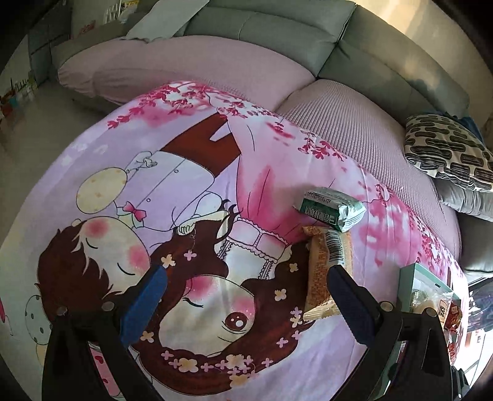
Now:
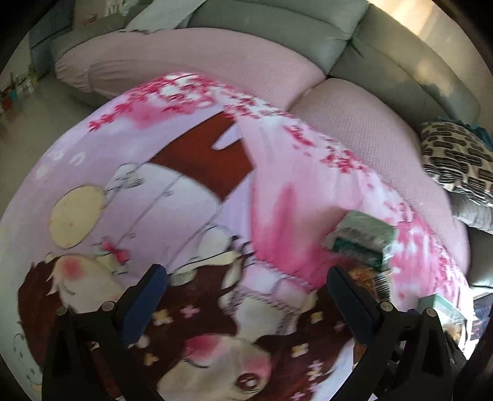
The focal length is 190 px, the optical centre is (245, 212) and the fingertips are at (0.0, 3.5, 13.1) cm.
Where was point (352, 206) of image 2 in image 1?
[324, 183]
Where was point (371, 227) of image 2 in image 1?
[335, 195]
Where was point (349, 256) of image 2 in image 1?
[314, 217]
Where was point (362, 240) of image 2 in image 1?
[321, 200]
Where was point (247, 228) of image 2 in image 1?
[234, 195]
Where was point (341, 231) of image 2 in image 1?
[305, 194]
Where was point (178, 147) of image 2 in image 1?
[183, 140]
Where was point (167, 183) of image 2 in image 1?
[174, 164]
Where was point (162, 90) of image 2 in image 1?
[167, 96]
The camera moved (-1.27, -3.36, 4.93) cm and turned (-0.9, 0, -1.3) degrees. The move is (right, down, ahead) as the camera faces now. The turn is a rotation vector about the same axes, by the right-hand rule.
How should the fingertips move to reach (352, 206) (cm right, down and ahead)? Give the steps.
Same point in image 1: (324, 183)
Lens distortion: too large to triangulate
Estimated depth ≈ 19.4 cm
Right of the camera ≈ 12.3 cm
Down from the camera ≈ -0.7 cm
From the fingertips = (right, down, depth) − fingertips = (12.3, -0.7, 19.4) − (0.0, 3.5, 13.1) = (12.3, -4.2, 6.3) cm
Between the fingers? no
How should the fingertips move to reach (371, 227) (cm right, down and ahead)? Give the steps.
Same point in image 1: (335, 195)
Lens distortion: too large to triangulate
Estimated depth ≈ 14.5 cm
Right of the camera ≈ 11.4 cm
Down from the camera ≈ 1.4 cm
From the fingertips = (right, down, depth) − fingertips = (11.4, 1.4, 14.5) − (0.0, 3.5, 13.1) = (11.4, -2.1, 1.4) cm
Between the fingers? no
